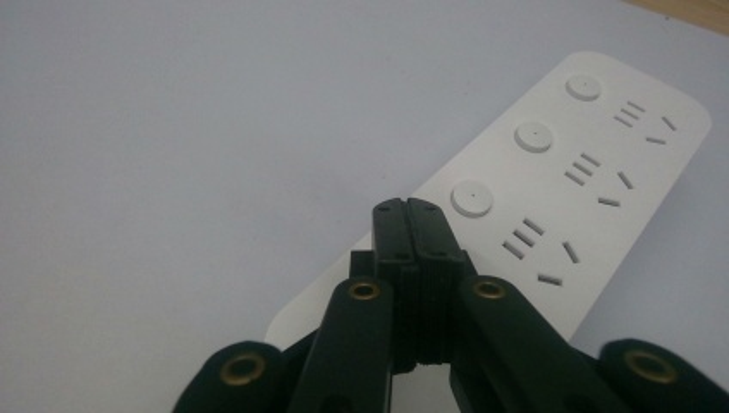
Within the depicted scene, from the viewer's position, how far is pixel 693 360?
0.451 feet

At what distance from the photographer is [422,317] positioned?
0.077 meters

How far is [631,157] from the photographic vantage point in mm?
144

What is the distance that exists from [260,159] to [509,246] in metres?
0.118

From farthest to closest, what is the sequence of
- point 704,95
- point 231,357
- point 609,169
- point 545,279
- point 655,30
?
point 655,30
point 704,95
point 609,169
point 545,279
point 231,357

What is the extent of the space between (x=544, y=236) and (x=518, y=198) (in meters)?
0.016

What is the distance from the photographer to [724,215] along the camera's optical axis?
0.171m

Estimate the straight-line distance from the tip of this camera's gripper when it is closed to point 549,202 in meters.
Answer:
0.061

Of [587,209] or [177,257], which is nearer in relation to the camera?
[587,209]

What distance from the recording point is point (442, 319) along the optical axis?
7.7cm

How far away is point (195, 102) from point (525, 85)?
18.2cm

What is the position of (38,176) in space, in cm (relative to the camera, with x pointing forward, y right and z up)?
(17.1, -15.0, 1.4)

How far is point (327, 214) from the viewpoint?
0.538ft

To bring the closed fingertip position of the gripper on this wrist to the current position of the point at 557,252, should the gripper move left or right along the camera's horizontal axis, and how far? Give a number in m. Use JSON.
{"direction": "right", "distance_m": 0.055}

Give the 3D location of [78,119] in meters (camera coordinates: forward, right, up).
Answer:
(0.189, -0.146, 0.044)

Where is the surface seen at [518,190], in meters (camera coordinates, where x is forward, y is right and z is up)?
(0.135, 0.056, 0.006)

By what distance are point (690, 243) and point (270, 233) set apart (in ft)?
0.601

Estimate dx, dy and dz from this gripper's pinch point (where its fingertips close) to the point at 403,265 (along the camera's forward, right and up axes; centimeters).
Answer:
(-3.6, -0.1, -0.6)

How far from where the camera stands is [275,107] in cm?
19.7

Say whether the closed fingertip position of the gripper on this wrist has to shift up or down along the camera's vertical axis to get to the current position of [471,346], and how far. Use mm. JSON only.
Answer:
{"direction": "down", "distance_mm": 18}

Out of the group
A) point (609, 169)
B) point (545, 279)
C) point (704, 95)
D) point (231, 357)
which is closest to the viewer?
point (231, 357)

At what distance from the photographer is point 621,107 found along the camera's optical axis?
0.519 feet

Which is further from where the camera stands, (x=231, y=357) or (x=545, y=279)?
(x=545, y=279)

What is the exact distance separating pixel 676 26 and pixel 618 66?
0.124 metres

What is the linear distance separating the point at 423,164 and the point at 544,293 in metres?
0.084

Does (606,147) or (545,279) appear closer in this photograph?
(545,279)

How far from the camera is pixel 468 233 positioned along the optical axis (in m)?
0.126
